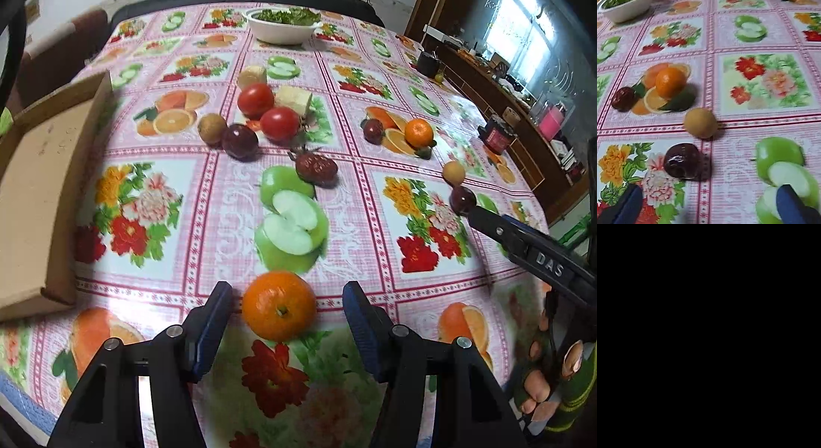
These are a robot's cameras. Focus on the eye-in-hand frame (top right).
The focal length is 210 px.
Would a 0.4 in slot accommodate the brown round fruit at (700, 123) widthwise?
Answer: no
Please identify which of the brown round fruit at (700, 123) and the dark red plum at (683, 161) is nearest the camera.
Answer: the dark red plum
